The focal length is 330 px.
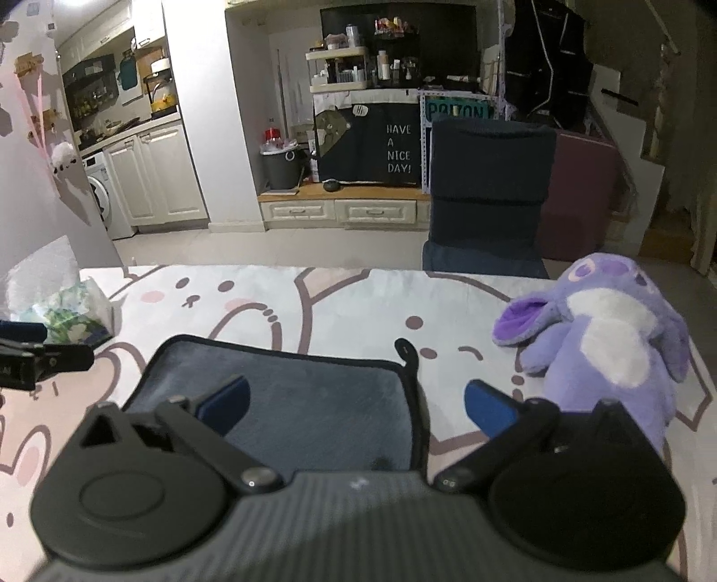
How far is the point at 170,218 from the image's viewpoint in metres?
2.248

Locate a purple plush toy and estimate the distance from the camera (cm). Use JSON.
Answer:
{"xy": [605, 331], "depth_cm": 24.1}

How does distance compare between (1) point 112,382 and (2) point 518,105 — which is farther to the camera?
(2) point 518,105

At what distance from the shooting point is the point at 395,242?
1.903m

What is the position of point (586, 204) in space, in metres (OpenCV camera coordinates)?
(1.196, -0.520, 1.396)

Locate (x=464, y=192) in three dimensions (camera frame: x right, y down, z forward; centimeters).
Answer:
(31.6, -33.5, 92.9)

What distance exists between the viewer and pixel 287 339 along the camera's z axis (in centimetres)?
36.1

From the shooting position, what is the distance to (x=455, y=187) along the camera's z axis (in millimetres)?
920

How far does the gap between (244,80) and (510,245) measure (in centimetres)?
173.7

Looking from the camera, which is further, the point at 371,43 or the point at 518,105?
the point at 371,43

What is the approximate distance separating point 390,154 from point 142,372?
176.9 centimetres

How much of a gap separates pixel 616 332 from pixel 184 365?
1.421 feet

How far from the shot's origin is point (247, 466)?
60 mm

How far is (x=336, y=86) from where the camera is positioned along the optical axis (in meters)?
1.563

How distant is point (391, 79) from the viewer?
1.496 metres

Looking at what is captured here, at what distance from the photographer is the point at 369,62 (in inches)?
58.85

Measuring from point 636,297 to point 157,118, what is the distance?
2507 mm

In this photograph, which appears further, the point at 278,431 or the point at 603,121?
the point at 603,121
